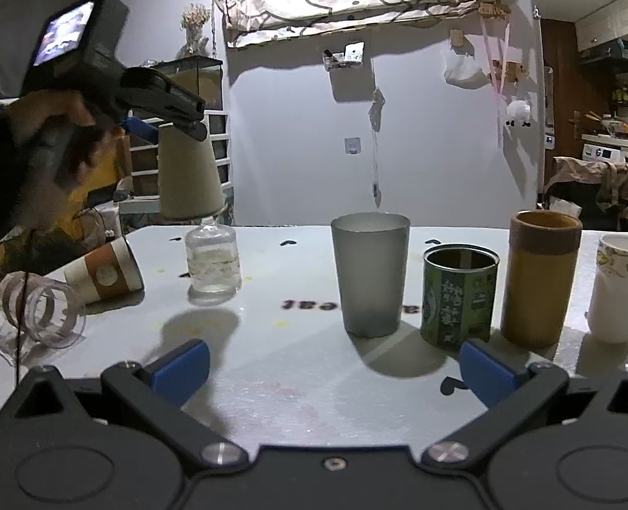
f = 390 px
From the camera, how far is pixel <114, 35>? No need to be exact.
=> Roughly 23 centimetres.
Okay, how far behind the tall brown cylinder at pixel <540, 277> does the brown paper cup at pixel <103, 272> sit? No need to be exact.
=> It's 16 centimetres deeper.
Which is nearer to the camera, would you say: pixel <479, 150> or the white tabletop at pixel <277, 368>?
=> The closer one is the white tabletop at pixel <277, 368>.
Estimate how far pixel <114, 35> lies from the green printed tin at pixel <460, 297> in the physical scene. No need to be exact.
=> Roughly 35 centimetres in a straight line.
How much distance separates the camera from the green printed tin at pixel <460, 297>? No need to be exact.
=> Estimated at 32 centimetres.
Would you say the frosted grey tumbler at pixel <371, 272> sits under 86 centimetres away from the camera? (Y/N)
=> Y
